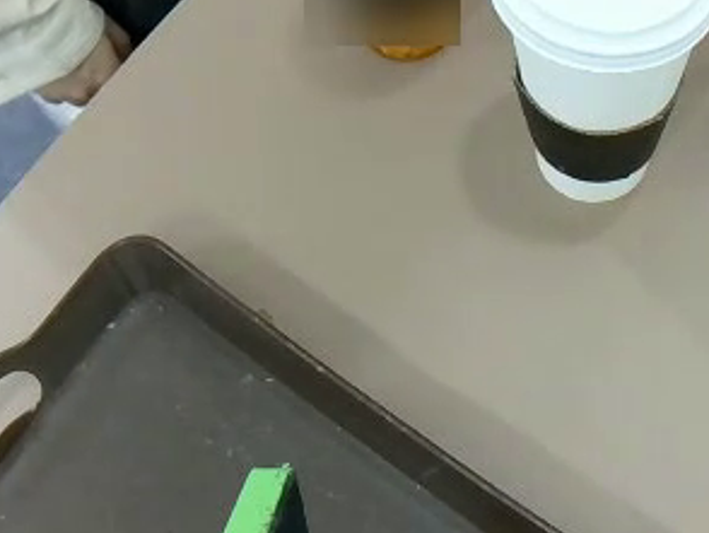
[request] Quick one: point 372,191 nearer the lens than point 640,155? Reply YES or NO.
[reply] NO
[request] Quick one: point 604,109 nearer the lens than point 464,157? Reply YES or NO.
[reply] YES
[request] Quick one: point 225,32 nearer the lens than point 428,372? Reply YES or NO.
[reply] NO
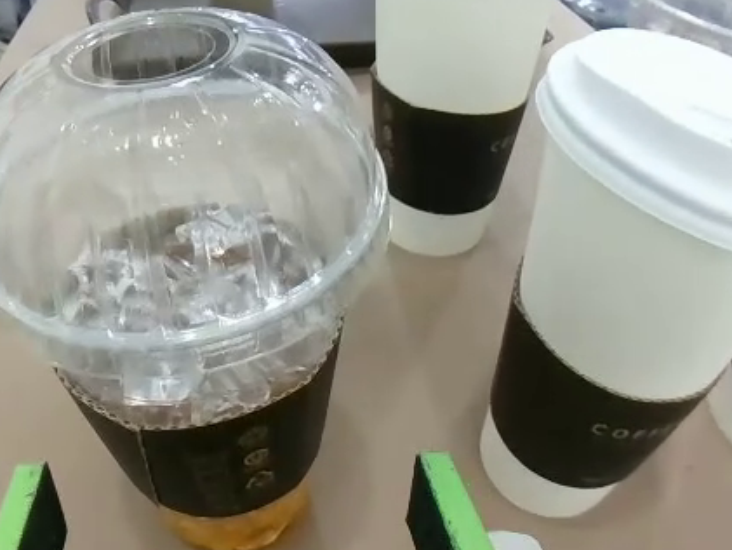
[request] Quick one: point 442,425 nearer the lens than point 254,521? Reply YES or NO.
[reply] NO
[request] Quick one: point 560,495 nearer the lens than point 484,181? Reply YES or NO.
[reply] YES
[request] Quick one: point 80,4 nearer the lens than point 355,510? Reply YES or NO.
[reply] NO
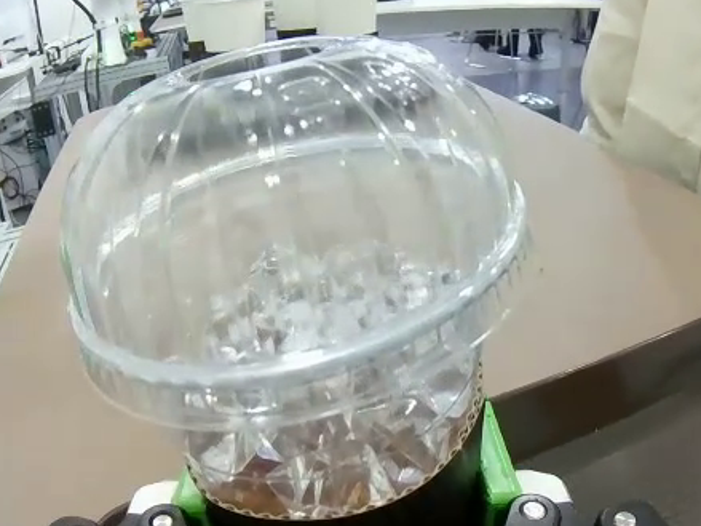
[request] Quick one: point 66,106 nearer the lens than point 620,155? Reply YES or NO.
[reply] NO
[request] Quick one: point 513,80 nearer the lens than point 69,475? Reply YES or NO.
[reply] NO
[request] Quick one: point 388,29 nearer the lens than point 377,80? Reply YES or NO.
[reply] NO
